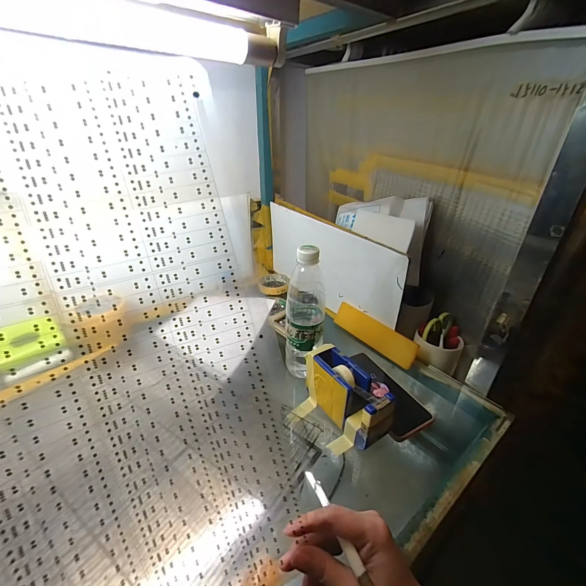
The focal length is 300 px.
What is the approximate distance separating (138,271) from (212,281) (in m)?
0.052

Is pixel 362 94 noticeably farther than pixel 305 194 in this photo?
No

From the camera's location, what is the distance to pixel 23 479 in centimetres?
18.1

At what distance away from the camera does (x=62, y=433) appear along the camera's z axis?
192mm

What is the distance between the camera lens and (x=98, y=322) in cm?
20.6

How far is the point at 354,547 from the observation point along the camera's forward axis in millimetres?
257

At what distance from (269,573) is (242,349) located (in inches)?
7.68

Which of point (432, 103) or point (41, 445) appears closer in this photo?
point (41, 445)

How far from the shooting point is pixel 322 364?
433mm

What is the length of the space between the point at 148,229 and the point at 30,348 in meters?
0.105

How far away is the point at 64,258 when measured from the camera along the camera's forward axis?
198mm

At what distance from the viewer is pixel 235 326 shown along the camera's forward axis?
23.6 centimetres

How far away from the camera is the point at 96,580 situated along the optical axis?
19.4 centimetres

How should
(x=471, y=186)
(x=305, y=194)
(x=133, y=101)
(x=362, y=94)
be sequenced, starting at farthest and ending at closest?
1. (x=305, y=194)
2. (x=362, y=94)
3. (x=471, y=186)
4. (x=133, y=101)

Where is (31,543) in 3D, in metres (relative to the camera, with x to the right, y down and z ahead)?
(-0.157, 0.150, 0.179)

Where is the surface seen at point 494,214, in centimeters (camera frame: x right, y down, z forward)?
(33.2, -13.0, 49.3)

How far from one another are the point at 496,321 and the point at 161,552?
19.02 inches

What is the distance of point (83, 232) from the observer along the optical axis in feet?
0.663

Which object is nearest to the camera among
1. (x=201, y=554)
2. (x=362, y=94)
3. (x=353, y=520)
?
(x=201, y=554)

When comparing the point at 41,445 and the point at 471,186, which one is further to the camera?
the point at 471,186

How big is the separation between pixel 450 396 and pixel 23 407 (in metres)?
0.583

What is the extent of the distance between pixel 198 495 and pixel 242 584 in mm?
90

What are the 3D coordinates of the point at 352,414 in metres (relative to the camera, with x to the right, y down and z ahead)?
(0.081, 0.166, 0.405)
